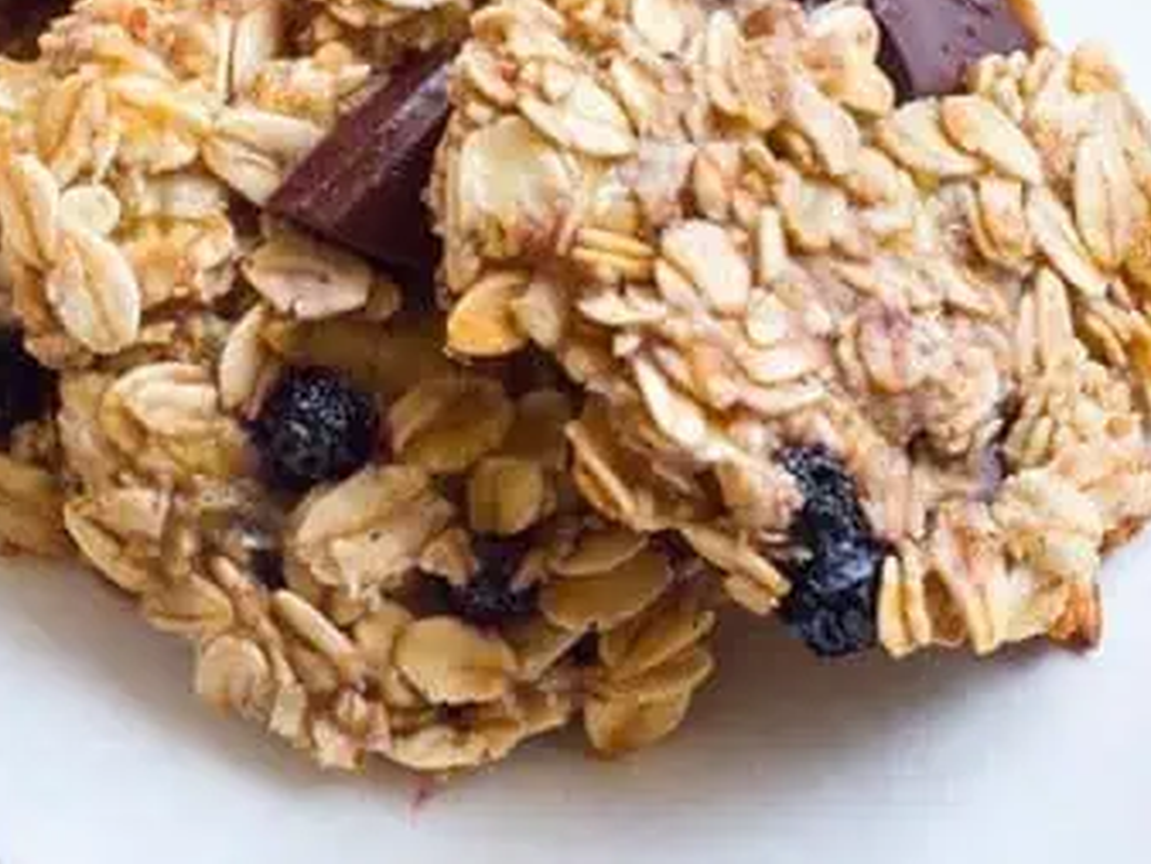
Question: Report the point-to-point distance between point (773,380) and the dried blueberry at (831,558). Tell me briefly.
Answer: About 1.4 cm.

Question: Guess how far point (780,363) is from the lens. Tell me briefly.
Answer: 42.7 cm, roughly.

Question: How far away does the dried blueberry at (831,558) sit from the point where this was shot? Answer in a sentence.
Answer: It's about 42.9 cm away.

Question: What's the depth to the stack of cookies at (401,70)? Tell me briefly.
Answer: Around 44.9 cm.

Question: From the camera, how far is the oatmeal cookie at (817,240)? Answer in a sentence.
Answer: I'd estimate 43.4 cm.

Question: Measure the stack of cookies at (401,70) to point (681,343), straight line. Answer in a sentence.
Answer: My estimate is 3.5 cm.

